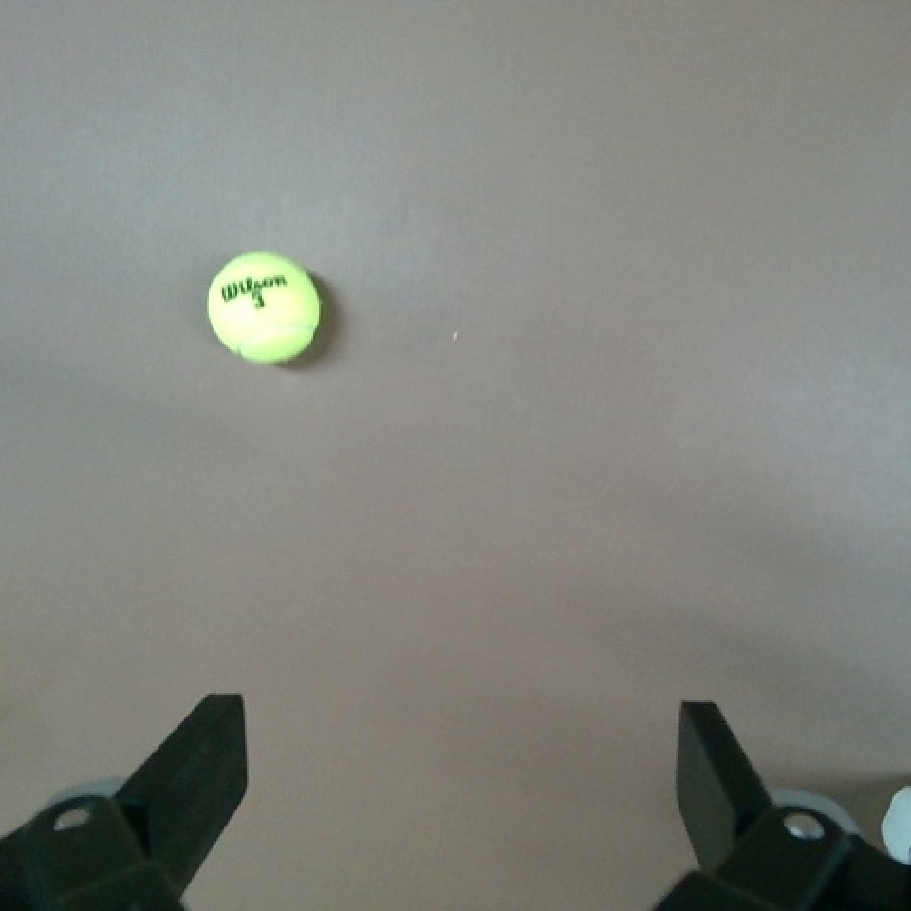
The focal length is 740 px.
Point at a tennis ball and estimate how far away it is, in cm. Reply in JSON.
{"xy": [264, 308], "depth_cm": 44.7}
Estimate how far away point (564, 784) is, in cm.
55.1
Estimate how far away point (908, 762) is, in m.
0.545
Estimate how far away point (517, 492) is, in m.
0.522
